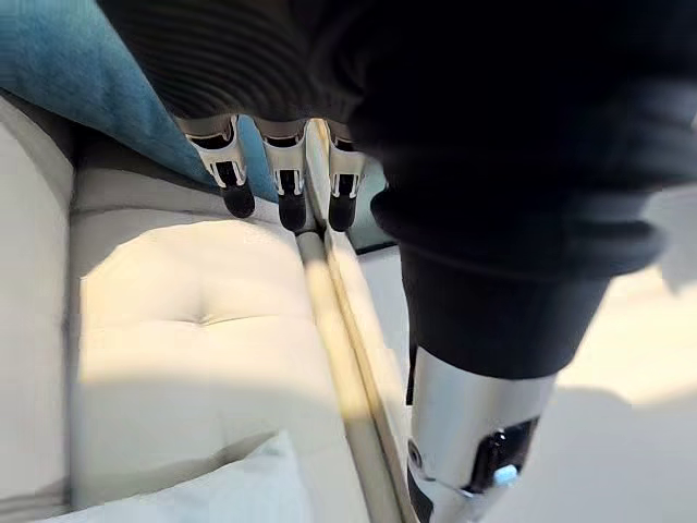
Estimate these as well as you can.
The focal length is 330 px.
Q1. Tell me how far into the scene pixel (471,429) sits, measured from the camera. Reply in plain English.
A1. It's 7.7 centimetres away.

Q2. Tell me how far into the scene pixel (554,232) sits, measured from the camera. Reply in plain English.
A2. It's 5.5 centimetres away.

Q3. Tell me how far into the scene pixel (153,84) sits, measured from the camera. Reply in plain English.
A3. It's 8.2 centimetres away.

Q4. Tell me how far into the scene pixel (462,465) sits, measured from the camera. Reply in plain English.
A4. It's 8.3 centimetres away.

